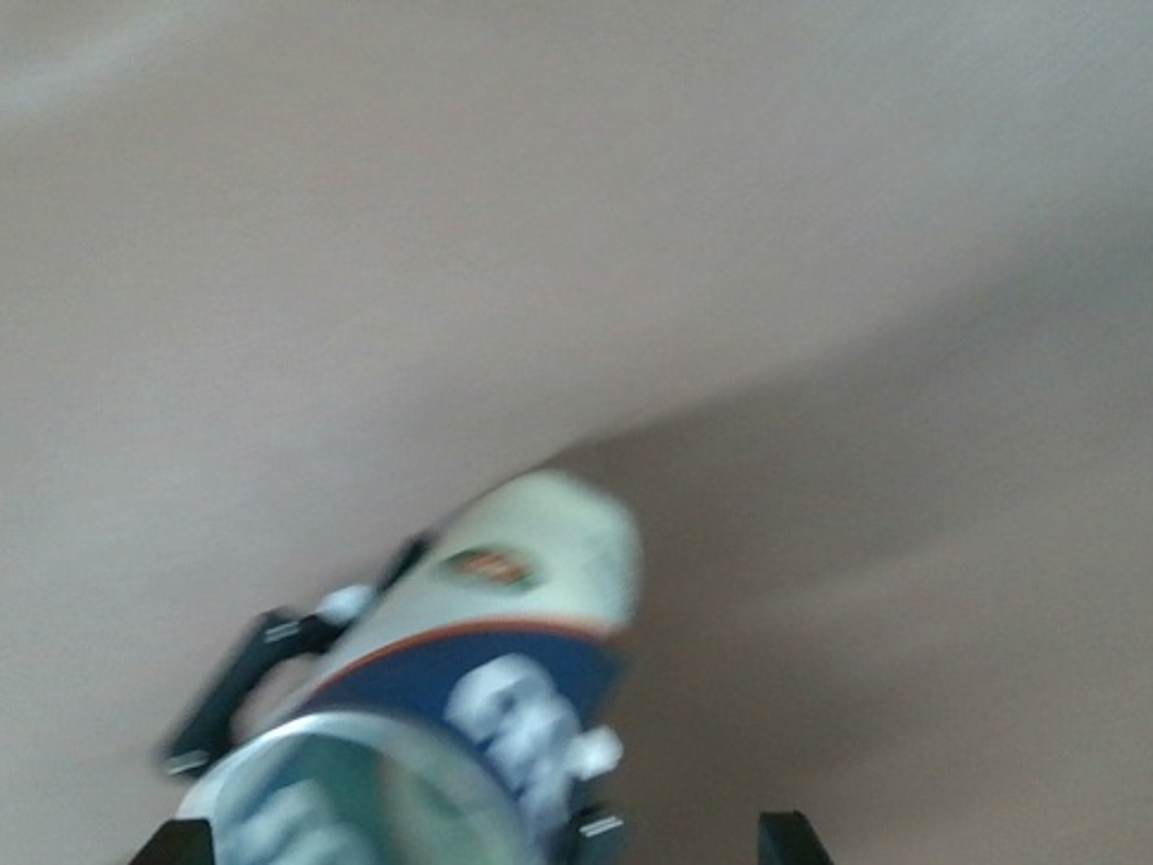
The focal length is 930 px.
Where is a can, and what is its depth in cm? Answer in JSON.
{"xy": [391, 823], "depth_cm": 20.2}
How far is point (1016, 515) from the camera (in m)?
0.34
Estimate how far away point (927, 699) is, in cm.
36.6
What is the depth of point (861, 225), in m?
0.32
